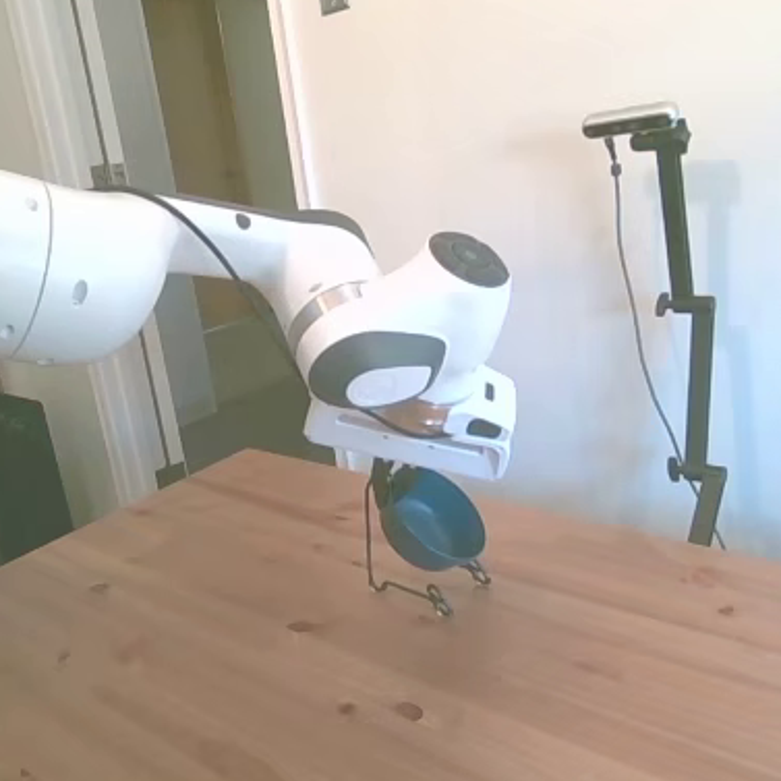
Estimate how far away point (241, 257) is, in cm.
64.9
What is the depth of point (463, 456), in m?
0.781
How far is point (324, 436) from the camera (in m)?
0.789
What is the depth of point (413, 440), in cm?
77.5
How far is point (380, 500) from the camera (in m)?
0.860
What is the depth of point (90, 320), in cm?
47.3
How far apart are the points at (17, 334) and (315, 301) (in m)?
0.231
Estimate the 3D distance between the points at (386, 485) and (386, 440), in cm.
8.1
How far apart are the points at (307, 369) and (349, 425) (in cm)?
16.8
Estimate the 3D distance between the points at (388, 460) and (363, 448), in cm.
3.4
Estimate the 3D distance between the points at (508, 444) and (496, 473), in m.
0.049
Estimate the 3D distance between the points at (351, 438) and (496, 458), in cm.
13.9
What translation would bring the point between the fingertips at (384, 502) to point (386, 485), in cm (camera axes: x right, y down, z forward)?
0.1, -2.4, -4.0
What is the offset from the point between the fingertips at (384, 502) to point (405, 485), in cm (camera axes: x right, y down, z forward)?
2.0, -2.5, -4.5
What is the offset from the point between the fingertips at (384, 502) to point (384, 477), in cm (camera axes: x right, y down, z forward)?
-0.1, -3.4, -4.9
